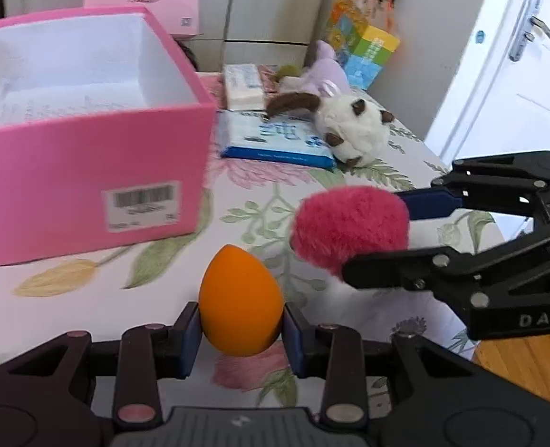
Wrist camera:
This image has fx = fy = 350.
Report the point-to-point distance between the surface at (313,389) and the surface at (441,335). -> 124 millimetres.
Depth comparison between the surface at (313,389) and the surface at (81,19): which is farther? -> The surface at (81,19).
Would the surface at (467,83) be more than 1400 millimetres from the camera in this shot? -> Nope.
